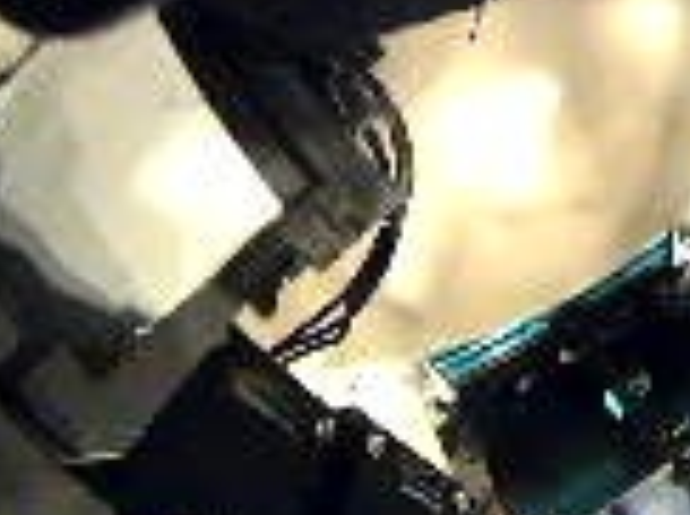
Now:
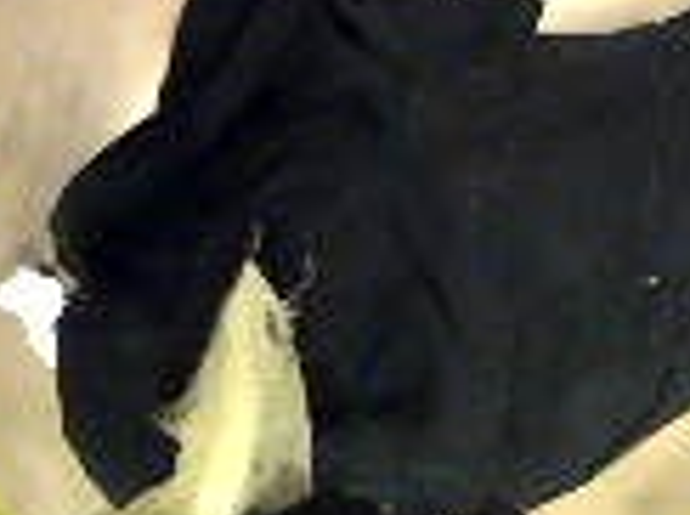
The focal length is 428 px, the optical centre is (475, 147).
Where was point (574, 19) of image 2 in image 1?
out of view
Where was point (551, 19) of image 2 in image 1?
out of view
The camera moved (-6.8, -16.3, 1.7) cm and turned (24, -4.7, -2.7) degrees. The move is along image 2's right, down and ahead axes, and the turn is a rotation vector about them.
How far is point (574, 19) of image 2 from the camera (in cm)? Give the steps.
Same point in image 1: out of view, so can't triangulate
Depth by eye ≈ 19.7 cm
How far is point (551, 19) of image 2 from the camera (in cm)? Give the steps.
Same point in image 1: out of view, so can't triangulate
Depth by eye ≈ 19.3 cm
